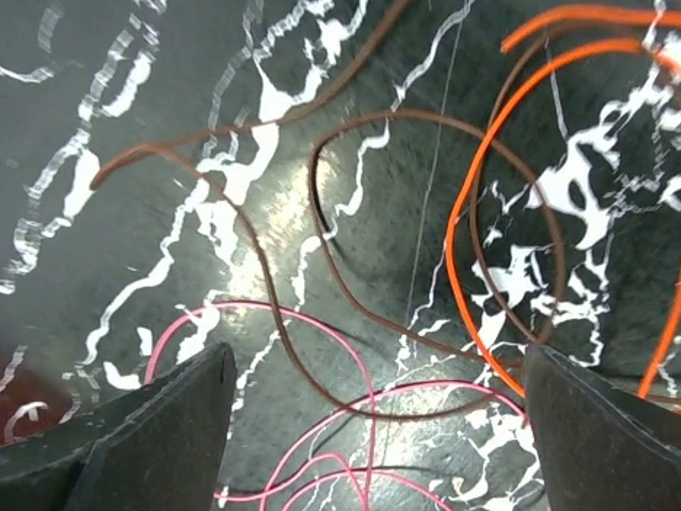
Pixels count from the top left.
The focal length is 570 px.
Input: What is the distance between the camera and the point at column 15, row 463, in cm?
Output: Approximately 7.4 cm
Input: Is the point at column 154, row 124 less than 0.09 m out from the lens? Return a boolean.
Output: False
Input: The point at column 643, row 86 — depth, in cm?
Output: Approximately 16.5 cm
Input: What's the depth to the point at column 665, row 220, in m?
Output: Approximately 0.168 m
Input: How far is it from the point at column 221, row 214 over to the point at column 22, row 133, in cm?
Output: Approximately 8.7 cm
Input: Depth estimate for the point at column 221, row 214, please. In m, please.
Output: Approximately 0.209 m
